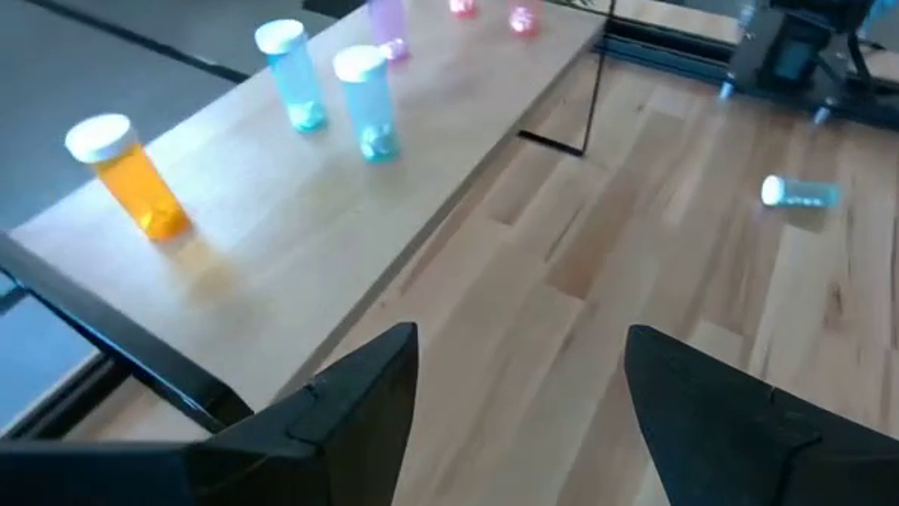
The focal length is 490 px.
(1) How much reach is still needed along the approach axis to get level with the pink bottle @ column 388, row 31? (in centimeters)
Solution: Around 29.6 cm.
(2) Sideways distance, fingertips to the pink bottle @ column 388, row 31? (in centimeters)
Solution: 8.4 cm to the left.
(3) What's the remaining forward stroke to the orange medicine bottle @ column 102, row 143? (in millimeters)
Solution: Around 123 mm.
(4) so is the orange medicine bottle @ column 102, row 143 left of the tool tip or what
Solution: Yep.
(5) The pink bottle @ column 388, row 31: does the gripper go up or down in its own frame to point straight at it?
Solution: Up.
